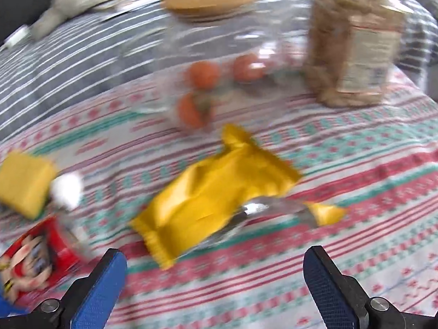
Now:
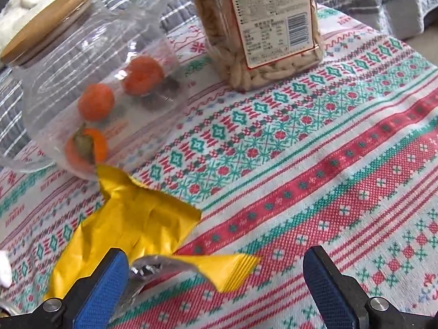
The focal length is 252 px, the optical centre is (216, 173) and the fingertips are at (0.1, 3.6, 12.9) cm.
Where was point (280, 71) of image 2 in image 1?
[355, 101]
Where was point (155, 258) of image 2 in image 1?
[271, 199]
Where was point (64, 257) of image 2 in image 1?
[169, 188]
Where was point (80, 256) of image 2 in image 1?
[186, 191]
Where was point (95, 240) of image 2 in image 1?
[207, 180]
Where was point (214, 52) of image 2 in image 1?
[313, 71]
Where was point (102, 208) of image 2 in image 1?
[221, 156]
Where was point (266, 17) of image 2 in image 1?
[363, 62]
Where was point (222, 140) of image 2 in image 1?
[312, 135]
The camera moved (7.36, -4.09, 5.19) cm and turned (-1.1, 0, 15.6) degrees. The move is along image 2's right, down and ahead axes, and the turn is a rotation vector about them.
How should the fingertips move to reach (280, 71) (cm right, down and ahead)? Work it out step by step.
Match in image 1: (355, 101)
Lens distortion: too large to triangulate
Depth ≈ 17.3 cm
Right of the camera ≈ 4.8 cm
Down from the camera ≈ -7.6 cm
Offset = (right, down, depth) − fingertips = (4.8, -7.6, 17.3) − (0.1, 3.6, 12.9) = (4.7, -11.2, 4.4) cm
Between the fingers? no
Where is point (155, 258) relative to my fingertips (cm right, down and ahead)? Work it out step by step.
Match in image 1: (271, 199)
Lens distortion: small
Corrected for the turn = (271, 199) rotated by (1.1, 0, -15.6) degrees = (275, 178)
Shift in x = 275 − 155 = 120 px
Pixels from centre = 275 − 216 = 59 px
Depth = (focal length × move right − pixels from centre × move ahead) / shift = (252 × 7.36 − 59 × 5.19) / 120 = (1854.72 − 306.21) / 120 = 1548.51 / 120 = 12.9 cm
Right of the camera ≈ -3.3 cm
Down from the camera ≈ 4.6 cm
Offset = (right, down, depth) − fingertips = (-3.3, 4.6, 12.9) − (0.1, 3.6, 12.9) = (-3.4, 1.0, 0.0) cm
Between the fingers? maybe
